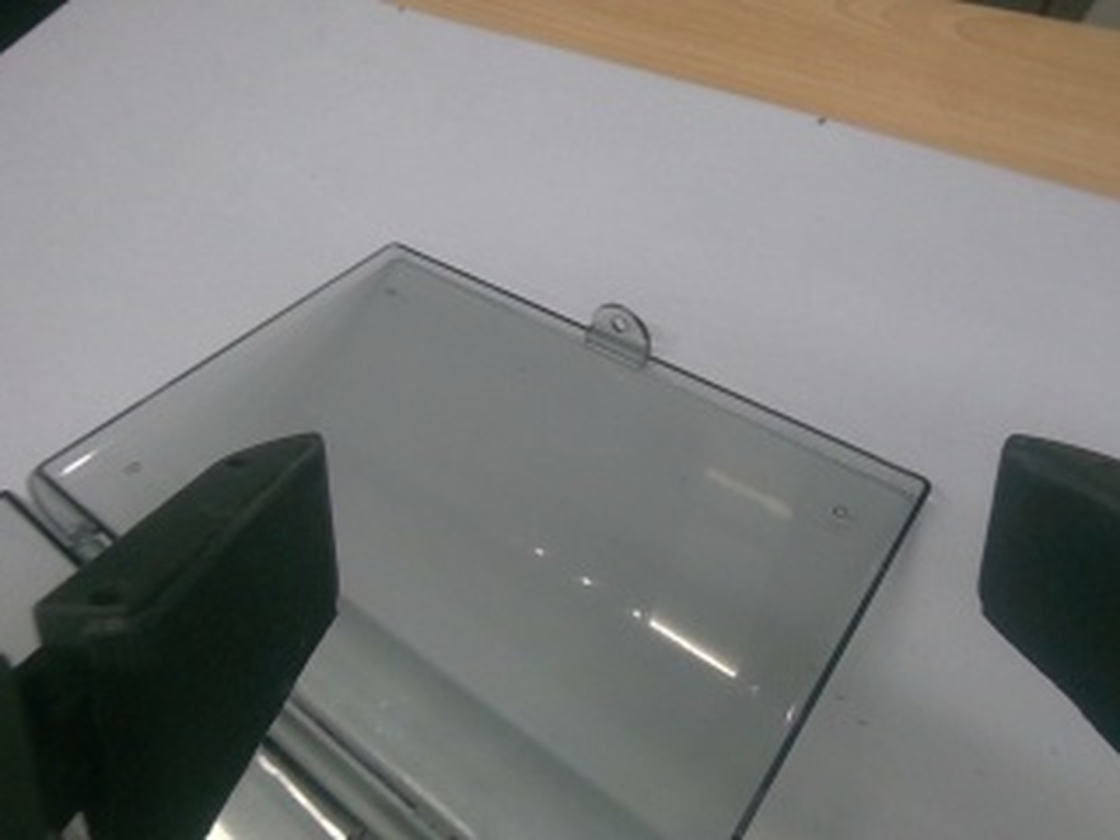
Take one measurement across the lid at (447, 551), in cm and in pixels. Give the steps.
Physical size ≈ 13.9 cm
Opposite edges: (314, 787), (576, 324)
Size in the image = √((576 - 314)² + (787 - 324)²) = 532 px
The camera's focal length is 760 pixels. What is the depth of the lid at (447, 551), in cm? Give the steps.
Depth = focal length × physical size / size in the image = 760 × 13.9 / 532 = 19.9 cm
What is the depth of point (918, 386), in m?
0.197
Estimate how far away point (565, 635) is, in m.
0.183
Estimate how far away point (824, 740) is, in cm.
16.1
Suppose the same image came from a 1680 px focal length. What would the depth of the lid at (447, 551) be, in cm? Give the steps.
Depth = focal length × physical size / size in the image = 1680 × 13.9 / 532 = 43.9 cm
